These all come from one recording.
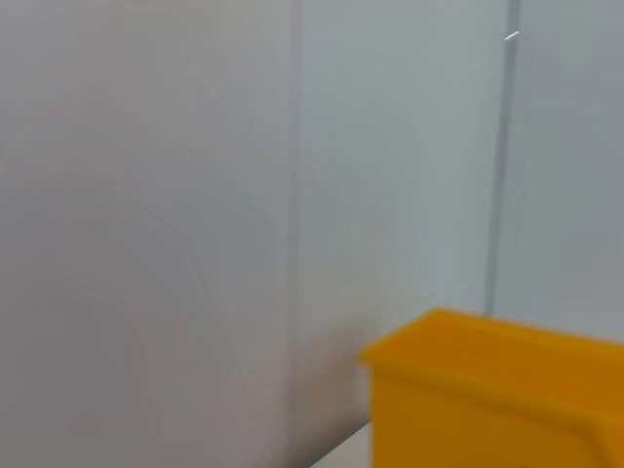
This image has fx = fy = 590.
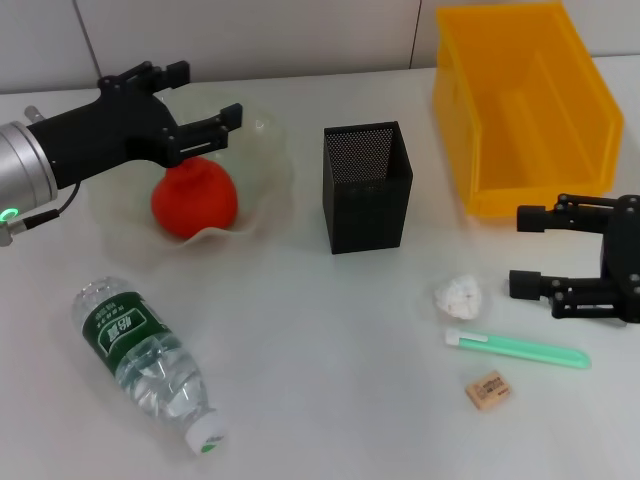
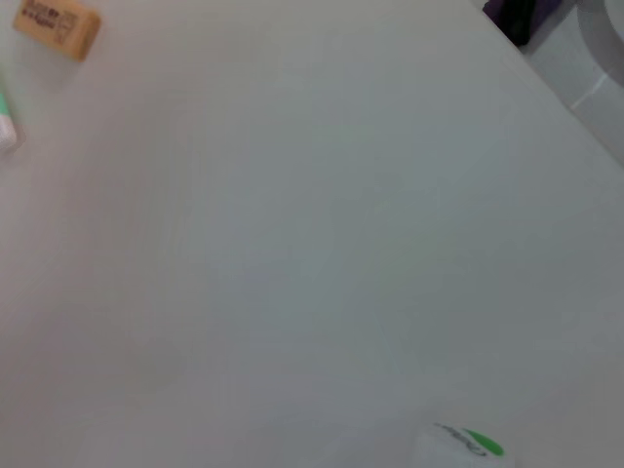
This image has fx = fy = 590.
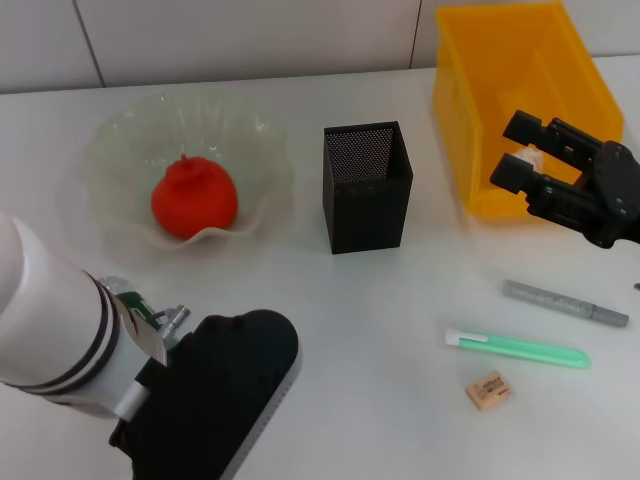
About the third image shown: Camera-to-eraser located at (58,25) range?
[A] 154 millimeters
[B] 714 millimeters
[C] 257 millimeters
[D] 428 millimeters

[C]

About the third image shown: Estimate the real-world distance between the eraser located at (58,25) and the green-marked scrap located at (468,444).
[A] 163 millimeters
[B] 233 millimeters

[B]

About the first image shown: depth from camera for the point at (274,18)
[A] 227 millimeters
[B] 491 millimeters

[B]

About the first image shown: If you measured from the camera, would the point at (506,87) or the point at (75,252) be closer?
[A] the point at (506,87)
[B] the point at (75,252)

[B]

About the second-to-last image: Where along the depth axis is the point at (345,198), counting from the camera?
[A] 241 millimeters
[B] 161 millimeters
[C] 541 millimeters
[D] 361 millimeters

[A]

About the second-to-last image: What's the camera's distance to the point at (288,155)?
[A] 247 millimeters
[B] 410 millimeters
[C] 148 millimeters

[A]

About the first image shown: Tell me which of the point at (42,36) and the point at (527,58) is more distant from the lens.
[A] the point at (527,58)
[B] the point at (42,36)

[A]

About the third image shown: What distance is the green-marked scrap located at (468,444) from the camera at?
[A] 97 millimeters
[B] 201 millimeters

[B]

